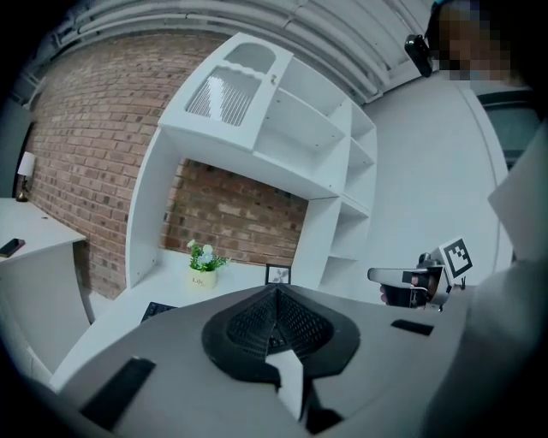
[request] Determine the distance from the surface at (342, 145) to the surface at (178, 254).
[reply] around 92.6 cm
[request] Distance, the surface at (377, 213) to the surface at (380, 183)?
[reply] around 25.6 cm
[request] How far does the surface at (262, 269) lie from the point of view of this shot?
[reply] around 65.0 cm
[request] Estimate the camera's range to the surface at (380, 183).
[reply] around 85.5 cm
[request] Which is farther away in this picture, the surface at (233, 275) or the surface at (377, 213)?
[reply] the surface at (377, 213)
